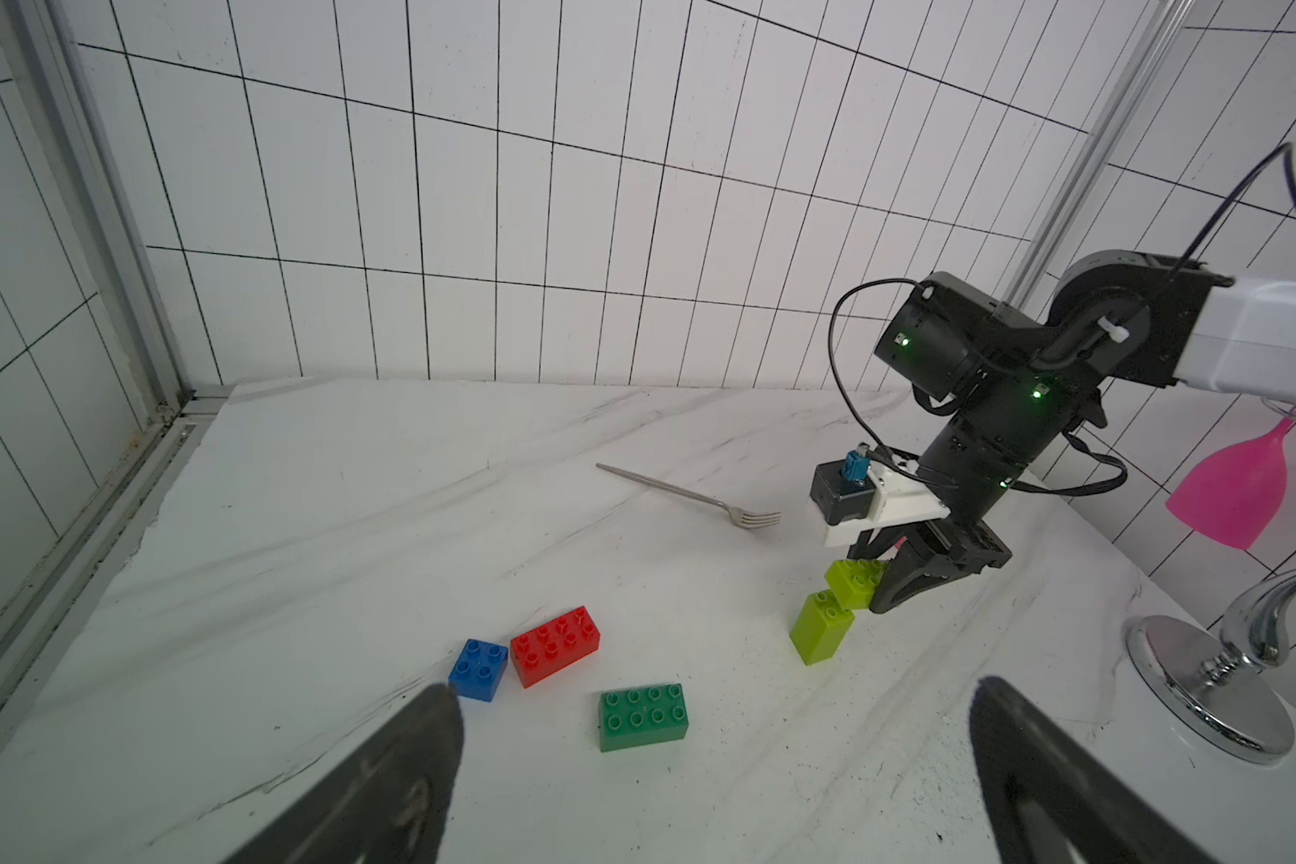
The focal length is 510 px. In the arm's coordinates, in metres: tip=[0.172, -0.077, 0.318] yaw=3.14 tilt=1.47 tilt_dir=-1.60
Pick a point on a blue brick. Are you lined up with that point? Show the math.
Blue brick: at (477, 669)
Where the gripper would land if lowered straight down: below the image
Offset right in the image ≈ -0.092 m
Offset up in the image ≈ 0.161 m
Image right, in the arm's axes = (cos(yaw), sin(yaw)) = (cos(3.14), sin(3.14)) = (-1.000, 0.002)
Image up, in the arm's axes = (-sin(yaw), cos(yaw)) = (-0.002, -1.000)
Move = offset right · image right + offset up · image up = -0.092 · (-1.000, 0.002) + 0.161 · (-0.002, -1.000) = (0.092, -0.161) m
Target = tip + move = (0.172, -0.077) + (0.092, -0.161) = (0.264, -0.238) m
Length of the move = √(0.092² + (-0.161)²) = 0.185 m
Lined up (within 0.02 m)? 0.185 ≥ 0.02, so no
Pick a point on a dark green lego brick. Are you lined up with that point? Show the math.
Dark green lego brick: at (644, 713)
Where the gripper would land if lowered straight down: below the image
Offset right in the image ≈ 0.032 m
Offset up in the image ≈ 0.148 m
Image right, in the arm's axes = (cos(yaw), sin(yaw)) = (cos(3.14), sin(3.14)) = (-1.000, 0.002)
Image up, in the arm's axes = (-sin(yaw), cos(yaw)) = (-0.002, -1.000)
Move = offset right · image right + offset up · image up = 0.032 · (-1.000, 0.002) + 0.148 · (-0.002, -1.000) = (-0.032, -0.148) m
Target = tip + move = (0.172, -0.077) + (-0.032, -0.148) = (0.140, -0.225) m
Length of the move = √((-0.032)² + (-0.148)²) = 0.151 m
Lined up (within 0.02 m)? 0.151 ≥ 0.02, so no
